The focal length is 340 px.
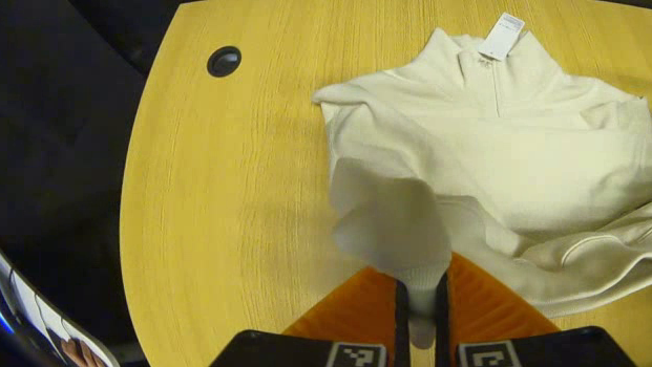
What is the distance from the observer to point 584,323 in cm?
19.3

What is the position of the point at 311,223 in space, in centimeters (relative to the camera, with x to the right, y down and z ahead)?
(-1.3, 3.8, 28.0)

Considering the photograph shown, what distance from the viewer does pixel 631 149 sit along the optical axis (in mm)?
208

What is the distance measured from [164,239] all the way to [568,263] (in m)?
0.351

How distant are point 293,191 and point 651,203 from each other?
1.018ft

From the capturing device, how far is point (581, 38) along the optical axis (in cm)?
25.8

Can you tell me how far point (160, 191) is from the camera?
32.4 centimetres

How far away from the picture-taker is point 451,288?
0.104 metres

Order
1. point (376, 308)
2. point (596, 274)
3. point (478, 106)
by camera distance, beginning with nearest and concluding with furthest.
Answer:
point (376, 308), point (596, 274), point (478, 106)

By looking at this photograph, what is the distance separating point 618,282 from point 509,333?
18.3 centimetres

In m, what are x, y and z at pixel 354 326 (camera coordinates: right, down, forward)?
(0.005, 0.048, 0.092)

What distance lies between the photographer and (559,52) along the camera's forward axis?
0.847 ft

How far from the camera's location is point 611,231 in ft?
0.620

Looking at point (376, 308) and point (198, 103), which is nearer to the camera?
point (376, 308)

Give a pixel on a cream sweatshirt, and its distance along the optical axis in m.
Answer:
(511, 162), 0.241 m

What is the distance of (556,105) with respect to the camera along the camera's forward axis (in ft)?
0.783

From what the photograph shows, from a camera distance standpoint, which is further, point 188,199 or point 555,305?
point 188,199

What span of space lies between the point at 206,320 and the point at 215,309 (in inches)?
0.78

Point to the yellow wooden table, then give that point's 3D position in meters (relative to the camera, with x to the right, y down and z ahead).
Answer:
(228, 193), at (-0.091, 0.013, 0.305)
